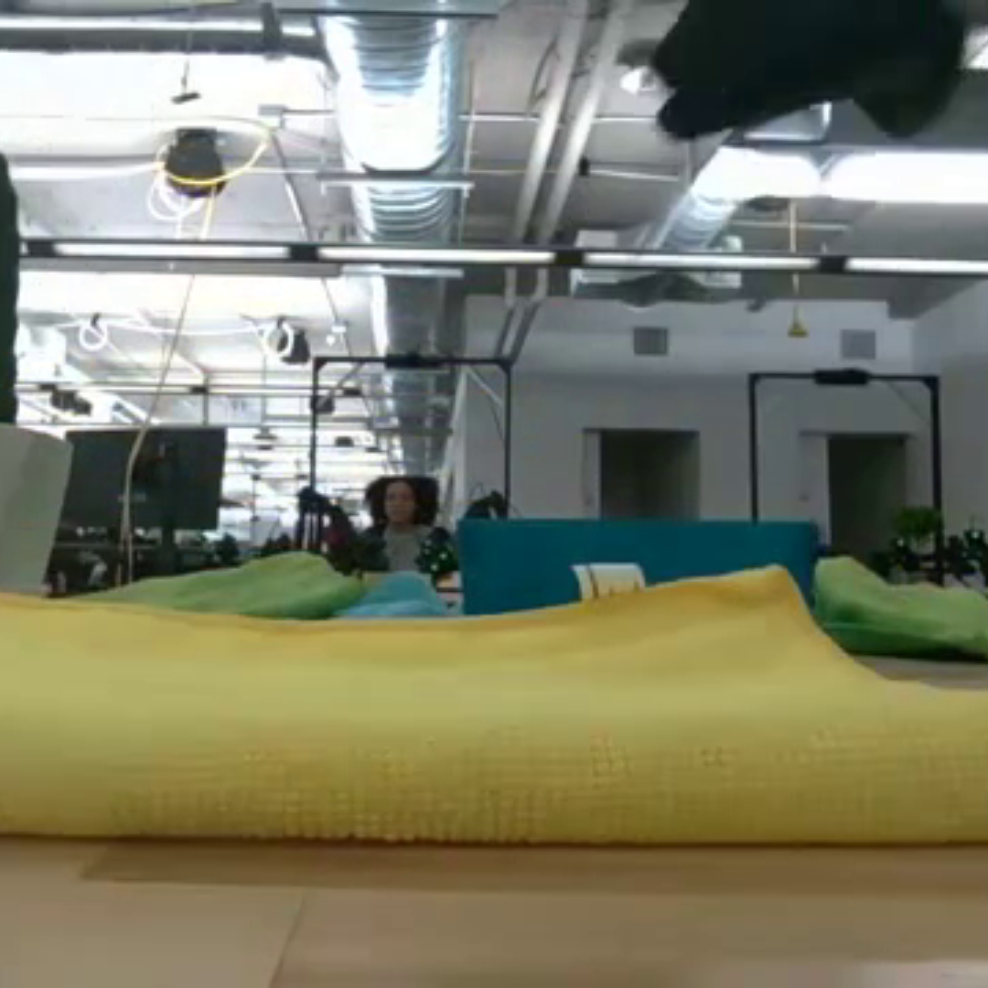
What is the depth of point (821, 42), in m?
0.26
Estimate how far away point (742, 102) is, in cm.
26.6
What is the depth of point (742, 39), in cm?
23.0
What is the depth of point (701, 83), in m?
0.27
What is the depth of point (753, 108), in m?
0.27
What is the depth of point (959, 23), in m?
0.28
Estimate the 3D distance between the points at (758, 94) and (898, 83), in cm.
4.7
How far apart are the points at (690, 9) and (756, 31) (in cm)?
1.9
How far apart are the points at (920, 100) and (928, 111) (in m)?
0.02
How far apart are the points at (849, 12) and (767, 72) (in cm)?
2.9
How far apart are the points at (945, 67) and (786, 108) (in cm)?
6.2
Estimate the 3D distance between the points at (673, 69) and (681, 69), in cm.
0.2
